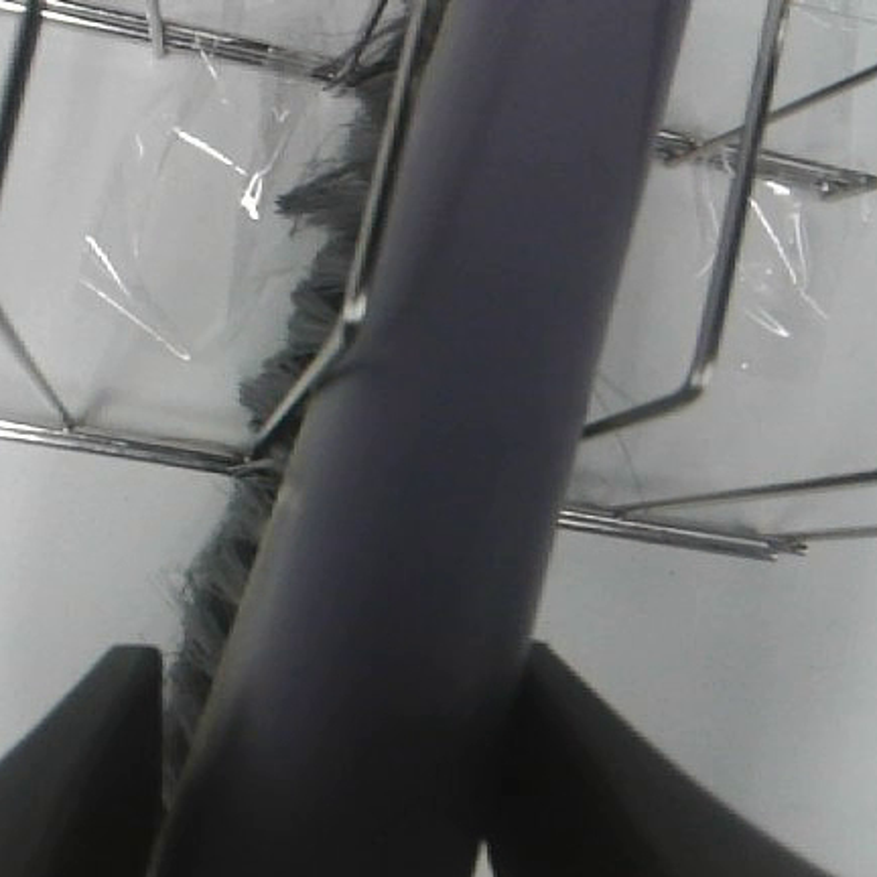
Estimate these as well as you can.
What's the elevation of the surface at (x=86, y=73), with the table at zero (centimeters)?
0.0 cm.
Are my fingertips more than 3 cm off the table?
Yes.
